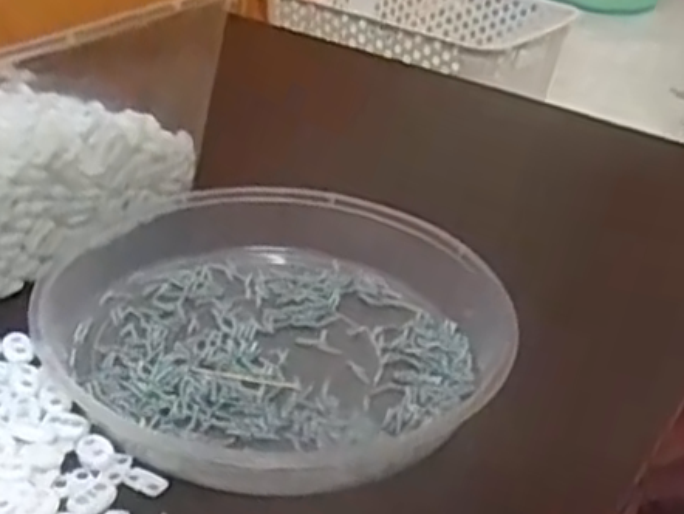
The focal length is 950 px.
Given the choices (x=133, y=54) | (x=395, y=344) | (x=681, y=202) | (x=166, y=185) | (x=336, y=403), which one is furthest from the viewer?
(x=681, y=202)

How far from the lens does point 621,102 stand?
119.9 cm

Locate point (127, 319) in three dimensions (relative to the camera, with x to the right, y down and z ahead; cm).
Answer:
(-11.5, 3.4, 50.2)

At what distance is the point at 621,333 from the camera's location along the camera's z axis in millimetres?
900

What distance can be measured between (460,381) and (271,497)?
12.3cm

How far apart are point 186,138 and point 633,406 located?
550 mm

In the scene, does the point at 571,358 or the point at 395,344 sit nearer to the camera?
the point at 395,344

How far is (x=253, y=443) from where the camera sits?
16.83 inches

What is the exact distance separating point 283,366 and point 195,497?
99 millimetres

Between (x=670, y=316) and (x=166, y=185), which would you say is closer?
(x=166, y=185)

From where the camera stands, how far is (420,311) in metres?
0.533

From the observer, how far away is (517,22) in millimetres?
1145

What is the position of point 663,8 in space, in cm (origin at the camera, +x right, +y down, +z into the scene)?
(48.3, -37.2, 151.1)

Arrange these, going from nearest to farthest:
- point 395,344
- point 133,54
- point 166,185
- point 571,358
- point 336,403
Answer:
point 336,403, point 395,344, point 166,185, point 133,54, point 571,358

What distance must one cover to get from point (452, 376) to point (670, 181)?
401 mm

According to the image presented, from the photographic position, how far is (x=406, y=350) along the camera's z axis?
501mm

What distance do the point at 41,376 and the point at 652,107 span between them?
0.940 m

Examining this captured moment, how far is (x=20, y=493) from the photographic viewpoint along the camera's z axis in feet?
1.234

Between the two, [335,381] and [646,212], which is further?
[646,212]

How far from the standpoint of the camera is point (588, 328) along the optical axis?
35.94 inches

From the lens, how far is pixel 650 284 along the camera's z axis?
86.2 centimetres

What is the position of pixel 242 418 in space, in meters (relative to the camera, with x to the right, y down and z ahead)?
(-0.047, 0.076, 0.441)

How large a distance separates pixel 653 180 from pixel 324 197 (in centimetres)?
35.3
